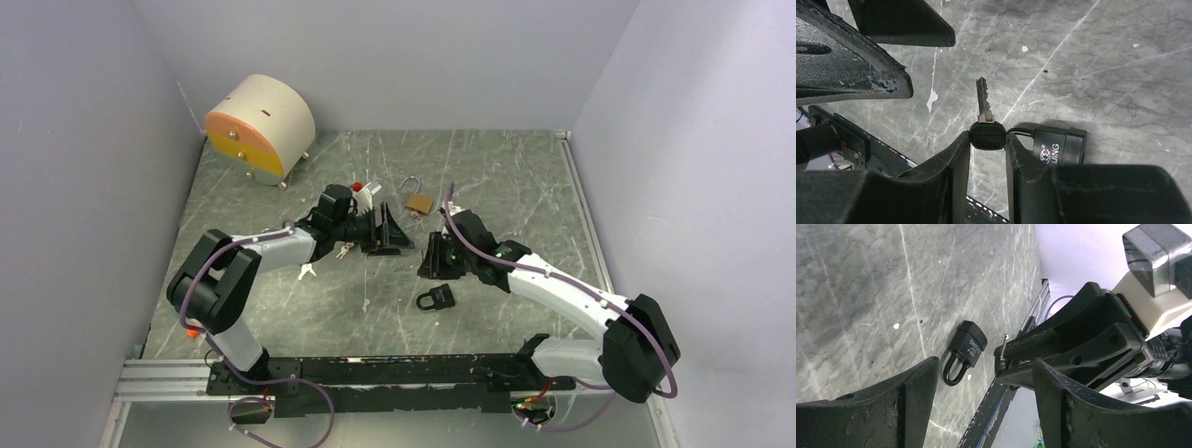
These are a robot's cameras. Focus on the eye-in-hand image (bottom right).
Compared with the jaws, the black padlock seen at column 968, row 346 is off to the left.
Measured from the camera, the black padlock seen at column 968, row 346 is 27.8 cm away.
